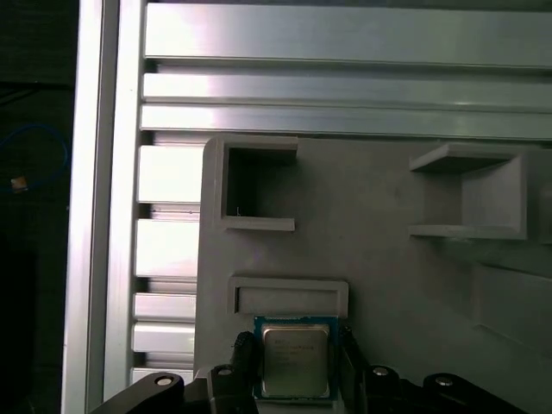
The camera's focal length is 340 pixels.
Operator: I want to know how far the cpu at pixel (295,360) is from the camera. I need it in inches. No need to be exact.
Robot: 6 inches
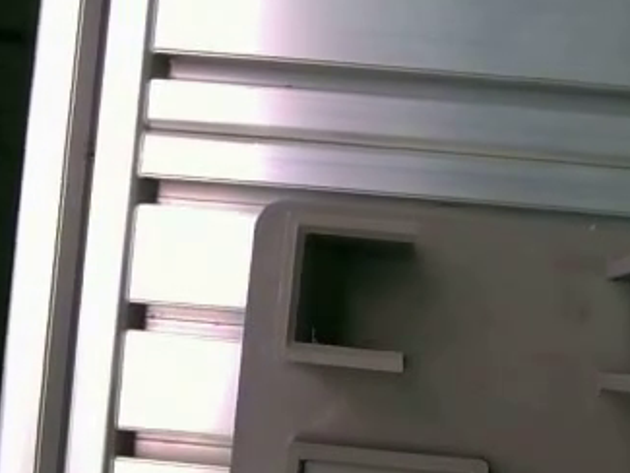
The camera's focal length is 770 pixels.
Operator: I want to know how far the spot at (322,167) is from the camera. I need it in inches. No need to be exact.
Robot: 10 inches
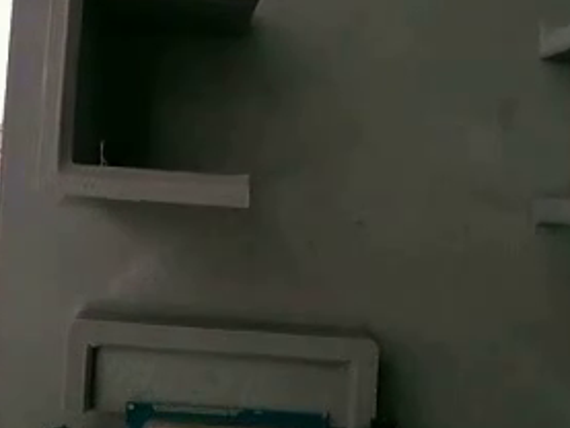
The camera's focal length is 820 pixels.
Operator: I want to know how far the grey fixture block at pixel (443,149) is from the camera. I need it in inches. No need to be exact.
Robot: 7 inches
